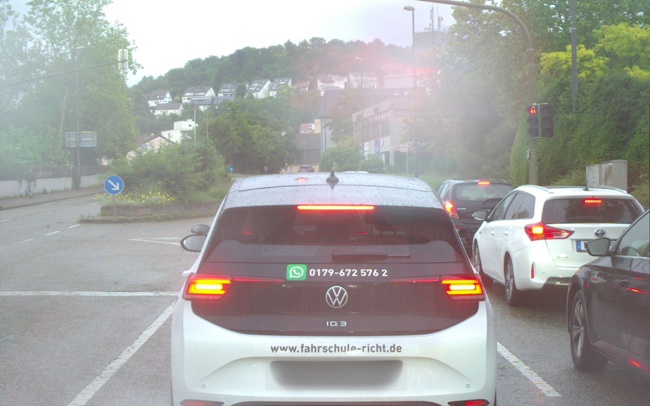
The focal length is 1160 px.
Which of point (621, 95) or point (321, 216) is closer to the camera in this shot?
point (321, 216)

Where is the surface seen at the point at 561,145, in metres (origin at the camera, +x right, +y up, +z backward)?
(6.73, 1.50, -32.77)

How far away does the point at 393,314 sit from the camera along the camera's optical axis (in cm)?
574

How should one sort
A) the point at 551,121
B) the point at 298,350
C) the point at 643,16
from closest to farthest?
the point at 298,350
the point at 551,121
the point at 643,16

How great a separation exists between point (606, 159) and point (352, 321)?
24747mm

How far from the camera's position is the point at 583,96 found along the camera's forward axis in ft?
105

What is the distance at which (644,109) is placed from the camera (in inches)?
1110

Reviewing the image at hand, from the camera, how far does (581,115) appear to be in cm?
3185

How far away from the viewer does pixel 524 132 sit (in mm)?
42029

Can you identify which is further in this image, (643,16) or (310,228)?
(643,16)

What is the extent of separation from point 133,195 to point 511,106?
15.8m

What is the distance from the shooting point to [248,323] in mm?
5917

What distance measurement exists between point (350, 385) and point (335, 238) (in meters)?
0.73

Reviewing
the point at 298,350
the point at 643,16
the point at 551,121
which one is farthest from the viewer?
the point at 643,16

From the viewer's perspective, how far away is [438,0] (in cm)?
2942

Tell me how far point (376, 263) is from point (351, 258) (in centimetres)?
14

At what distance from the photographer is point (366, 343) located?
5.76 metres

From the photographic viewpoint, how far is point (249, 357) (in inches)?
227

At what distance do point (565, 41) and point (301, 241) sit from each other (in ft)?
182

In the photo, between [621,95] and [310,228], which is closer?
[310,228]

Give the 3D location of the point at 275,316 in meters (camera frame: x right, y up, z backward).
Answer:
(-0.24, -0.58, -5.77)

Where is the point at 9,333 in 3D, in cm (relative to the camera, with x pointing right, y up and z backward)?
(-308, -132, -1143)

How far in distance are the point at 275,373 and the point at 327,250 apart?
662 millimetres
